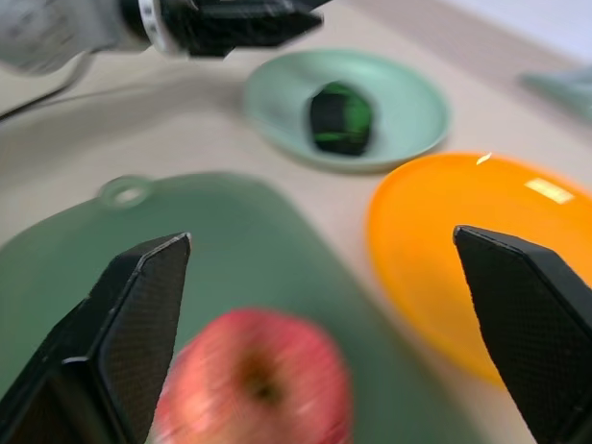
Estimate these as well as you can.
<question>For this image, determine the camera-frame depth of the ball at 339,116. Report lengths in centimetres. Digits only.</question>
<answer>32</answer>
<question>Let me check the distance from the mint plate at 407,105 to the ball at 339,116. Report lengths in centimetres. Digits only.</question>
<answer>12</answer>
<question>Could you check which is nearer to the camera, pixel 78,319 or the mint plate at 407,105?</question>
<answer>pixel 78,319</answer>
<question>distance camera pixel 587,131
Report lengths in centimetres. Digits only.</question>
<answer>40</answer>
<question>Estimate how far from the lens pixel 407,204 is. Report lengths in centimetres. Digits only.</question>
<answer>30</answer>
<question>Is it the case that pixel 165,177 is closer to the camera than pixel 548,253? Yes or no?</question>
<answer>no</answer>
